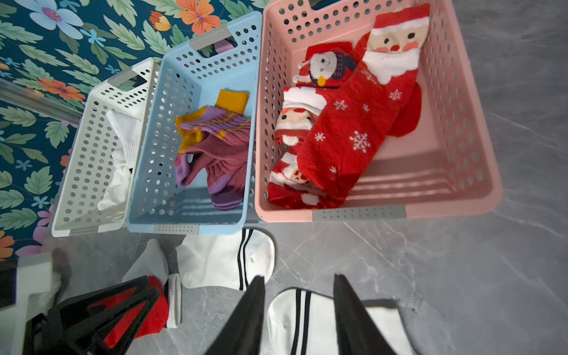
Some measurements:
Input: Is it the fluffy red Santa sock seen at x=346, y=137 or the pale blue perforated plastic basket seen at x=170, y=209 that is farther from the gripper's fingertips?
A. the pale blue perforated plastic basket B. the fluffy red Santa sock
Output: A. the pale blue perforated plastic basket
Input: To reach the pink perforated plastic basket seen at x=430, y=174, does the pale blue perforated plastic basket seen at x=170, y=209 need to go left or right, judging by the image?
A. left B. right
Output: B. right
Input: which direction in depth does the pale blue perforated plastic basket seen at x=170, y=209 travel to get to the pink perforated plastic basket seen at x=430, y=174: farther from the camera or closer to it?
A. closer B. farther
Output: A. closer
